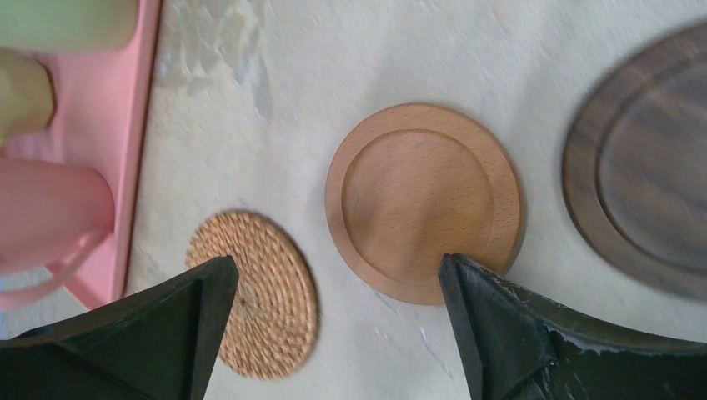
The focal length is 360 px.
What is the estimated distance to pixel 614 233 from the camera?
126 millimetres

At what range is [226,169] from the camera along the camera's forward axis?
0.218m

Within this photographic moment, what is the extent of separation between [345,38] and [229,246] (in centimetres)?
13.7

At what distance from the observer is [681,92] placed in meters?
0.113

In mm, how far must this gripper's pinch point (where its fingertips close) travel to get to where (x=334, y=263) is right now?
43

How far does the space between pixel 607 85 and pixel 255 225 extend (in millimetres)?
177

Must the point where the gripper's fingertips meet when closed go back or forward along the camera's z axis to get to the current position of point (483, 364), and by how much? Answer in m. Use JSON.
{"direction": "back", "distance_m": 0.041}

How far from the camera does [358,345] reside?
19.0 cm

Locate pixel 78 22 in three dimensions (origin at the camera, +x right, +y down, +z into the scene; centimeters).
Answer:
(-16.3, -10.5, 20.6)

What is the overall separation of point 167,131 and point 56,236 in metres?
0.104

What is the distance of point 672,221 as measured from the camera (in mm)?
118

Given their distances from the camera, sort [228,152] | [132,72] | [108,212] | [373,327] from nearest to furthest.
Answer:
1. [373,327]
2. [228,152]
3. [132,72]
4. [108,212]

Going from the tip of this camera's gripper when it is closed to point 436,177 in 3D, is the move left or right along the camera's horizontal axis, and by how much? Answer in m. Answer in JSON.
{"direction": "right", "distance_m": 0.040}

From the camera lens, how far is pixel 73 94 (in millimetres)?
283

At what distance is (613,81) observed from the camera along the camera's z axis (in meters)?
0.121

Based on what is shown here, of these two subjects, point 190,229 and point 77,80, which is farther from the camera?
point 77,80

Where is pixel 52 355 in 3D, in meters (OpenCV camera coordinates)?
(-0.053, 0.026, 0.062)

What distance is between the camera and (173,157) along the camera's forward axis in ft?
0.786

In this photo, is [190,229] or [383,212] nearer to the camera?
[383,212]

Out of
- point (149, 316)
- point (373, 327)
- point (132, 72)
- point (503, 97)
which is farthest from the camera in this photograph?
point (132, 72)

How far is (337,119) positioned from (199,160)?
0.345 ft

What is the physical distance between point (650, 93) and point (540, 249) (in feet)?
0.212

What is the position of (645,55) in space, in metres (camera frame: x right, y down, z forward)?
(0.094, -0.049, 0.116)

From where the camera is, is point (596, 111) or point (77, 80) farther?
point (77, 80)

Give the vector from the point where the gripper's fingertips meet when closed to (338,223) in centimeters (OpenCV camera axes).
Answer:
(-0.2, -1.5, 2.7)

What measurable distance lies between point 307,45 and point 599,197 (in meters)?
0.146

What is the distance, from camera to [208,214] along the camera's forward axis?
23.2cm
